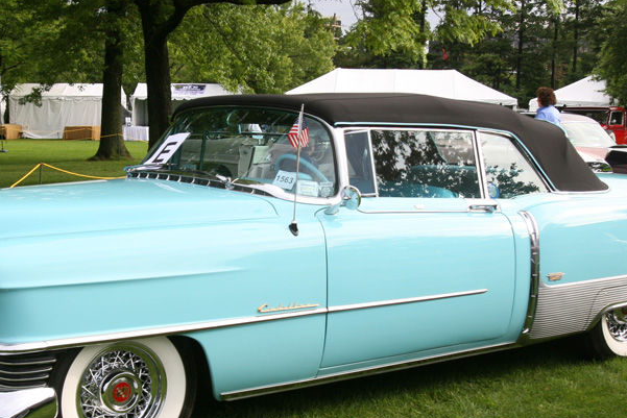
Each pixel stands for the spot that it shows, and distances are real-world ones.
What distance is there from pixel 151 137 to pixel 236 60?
210 inches

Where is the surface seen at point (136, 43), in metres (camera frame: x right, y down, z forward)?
(-3.93, -3.67, 18.52)

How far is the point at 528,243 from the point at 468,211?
15.1 inches

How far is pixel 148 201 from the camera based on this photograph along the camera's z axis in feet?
12.6

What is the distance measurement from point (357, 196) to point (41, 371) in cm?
164

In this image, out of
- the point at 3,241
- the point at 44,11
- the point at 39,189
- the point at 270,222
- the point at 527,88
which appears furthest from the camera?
the point at 527,88

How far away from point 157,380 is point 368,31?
10904 mm

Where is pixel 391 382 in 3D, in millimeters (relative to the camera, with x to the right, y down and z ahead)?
(445, 989, 4788)

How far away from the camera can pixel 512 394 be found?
462cm

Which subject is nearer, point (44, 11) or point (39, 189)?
point (39, 189)

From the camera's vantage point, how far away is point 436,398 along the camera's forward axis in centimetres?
453

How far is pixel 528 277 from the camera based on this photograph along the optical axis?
4549mm

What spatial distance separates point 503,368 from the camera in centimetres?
511

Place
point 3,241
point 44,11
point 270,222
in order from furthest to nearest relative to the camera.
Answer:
point 44,11 → point 270,222 → point 3,241

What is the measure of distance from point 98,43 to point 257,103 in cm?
1601

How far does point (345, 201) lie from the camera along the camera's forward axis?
397 cm

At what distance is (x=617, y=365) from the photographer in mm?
5124

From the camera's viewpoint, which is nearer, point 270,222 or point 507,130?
point 270,222

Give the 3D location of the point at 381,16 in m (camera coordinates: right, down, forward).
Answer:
(1.10, -3.14, 13.86)

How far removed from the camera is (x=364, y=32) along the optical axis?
13792 mm

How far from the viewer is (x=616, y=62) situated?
31717 millimetres

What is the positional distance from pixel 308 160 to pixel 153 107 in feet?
37.5

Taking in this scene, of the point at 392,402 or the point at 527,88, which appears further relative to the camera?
the point at 527,88
